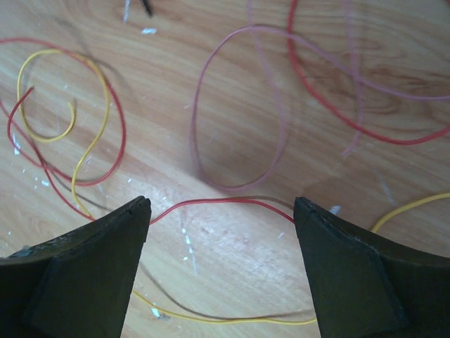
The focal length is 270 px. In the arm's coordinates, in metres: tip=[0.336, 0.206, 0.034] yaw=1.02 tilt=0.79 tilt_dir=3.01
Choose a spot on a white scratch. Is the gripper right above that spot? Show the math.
White scratch: at (148, 31)
Going straight down, the gripper lands at: (224, 194)
Error right in the picture: about -0.050 m
Error up in the picture: about 0.098 m
Picture right, in the arm's axes = (cos(yaw), sin(yaw)) = (cos(1.02), sin(1.02)) = (0.523, 0.852)
Picture up, in the arm's axes = (-sin(yaw), cos(yaw)) = (-0.852, 0.523)
Move = error right * picture right + error up * picture up = -0.050 * (0.523, 0.852) + 0.098 * (-0.852, 0.523) = (-0.110, 0.009) m
New position = tip + move = (0.336, 0.206) + (-0.110, 0.009) = (0.226, 0.215) m
Length of the move = sqrt((-0.110)^2 + 0.009^2) = 0.110 m
Lined up (within 0.02 m)? 0.110 >= 0.02, so no
